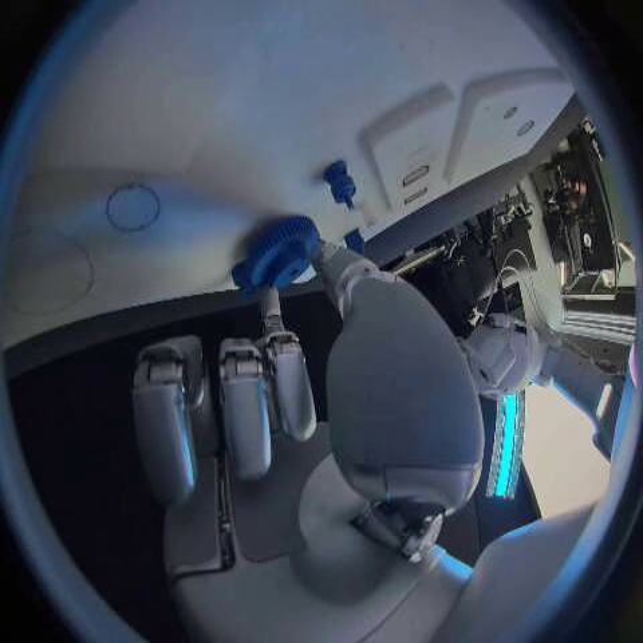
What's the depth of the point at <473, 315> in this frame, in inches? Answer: 64.1 in, roughly.
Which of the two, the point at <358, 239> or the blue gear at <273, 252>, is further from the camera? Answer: The point at <358, 239> is further.
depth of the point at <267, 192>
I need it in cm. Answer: Around 8.5 cm.
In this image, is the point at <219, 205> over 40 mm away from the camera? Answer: yes
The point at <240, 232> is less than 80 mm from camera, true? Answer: no
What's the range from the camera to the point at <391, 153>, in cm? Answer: Approximately 8.1 cm.
